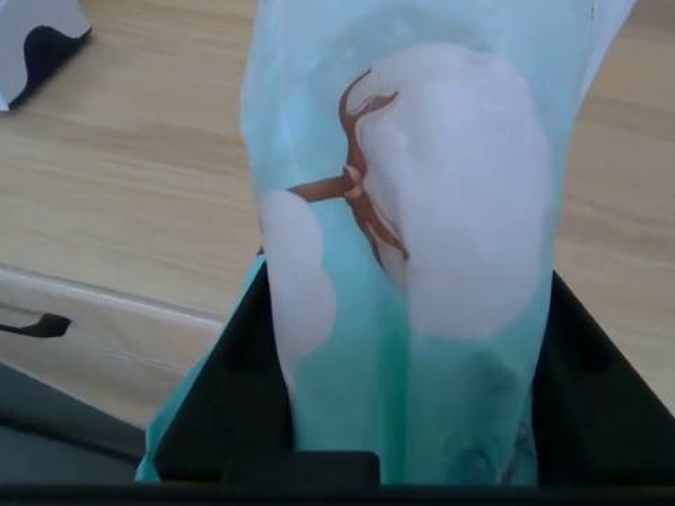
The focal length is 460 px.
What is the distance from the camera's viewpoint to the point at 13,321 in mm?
365

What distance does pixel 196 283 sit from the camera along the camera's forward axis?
291 millimetres

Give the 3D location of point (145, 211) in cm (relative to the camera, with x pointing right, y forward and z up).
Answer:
(-13.0, 32.0, 2.8)

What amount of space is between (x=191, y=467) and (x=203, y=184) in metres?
0.284

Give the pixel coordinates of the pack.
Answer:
(412,255)

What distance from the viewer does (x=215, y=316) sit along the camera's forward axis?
277 millimetres

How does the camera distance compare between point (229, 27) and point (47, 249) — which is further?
point (229, 27)

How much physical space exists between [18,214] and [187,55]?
0.181 meters

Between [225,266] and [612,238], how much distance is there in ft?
0.825

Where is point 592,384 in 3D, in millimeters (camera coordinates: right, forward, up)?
(43, 74, -22)

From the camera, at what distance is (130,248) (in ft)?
1.008

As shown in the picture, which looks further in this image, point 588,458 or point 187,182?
point 187,182

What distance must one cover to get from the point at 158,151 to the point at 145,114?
0.041 meters

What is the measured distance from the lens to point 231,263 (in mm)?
295

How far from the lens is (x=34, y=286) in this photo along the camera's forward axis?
306mm

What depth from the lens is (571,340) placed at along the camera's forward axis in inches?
3.36

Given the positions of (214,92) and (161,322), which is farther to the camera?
(214,92)

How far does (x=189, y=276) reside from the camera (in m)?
0.293
